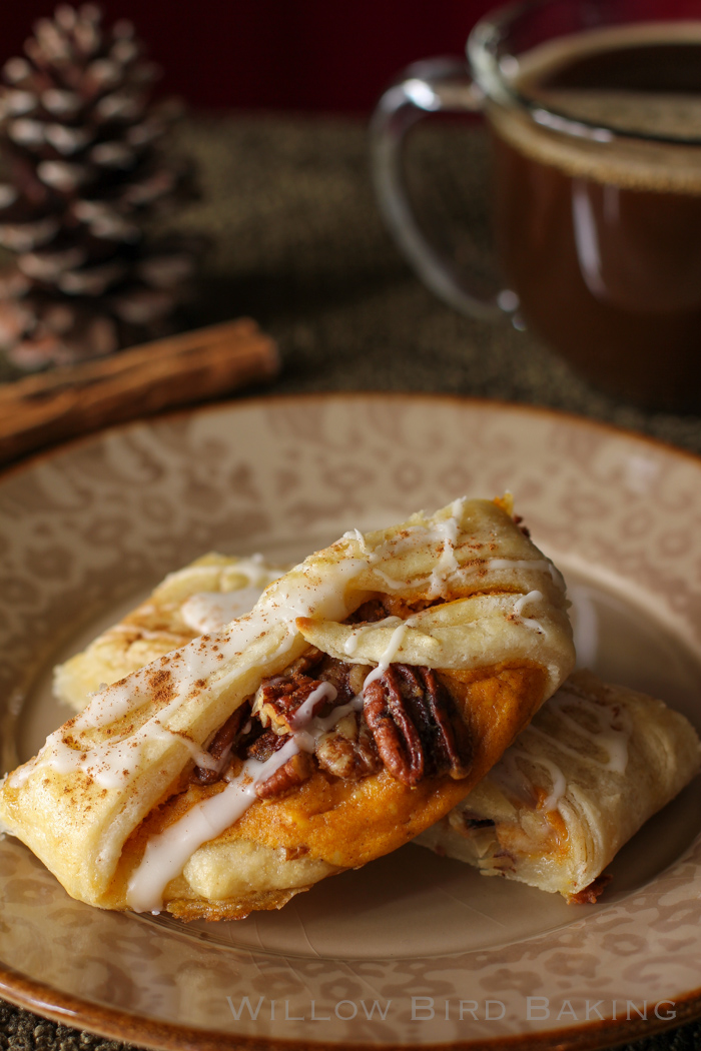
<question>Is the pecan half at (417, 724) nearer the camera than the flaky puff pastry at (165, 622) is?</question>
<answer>Yes</answer>
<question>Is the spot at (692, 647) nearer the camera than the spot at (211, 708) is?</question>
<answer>No</answer>
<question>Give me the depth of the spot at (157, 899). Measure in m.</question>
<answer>0.32</answer>
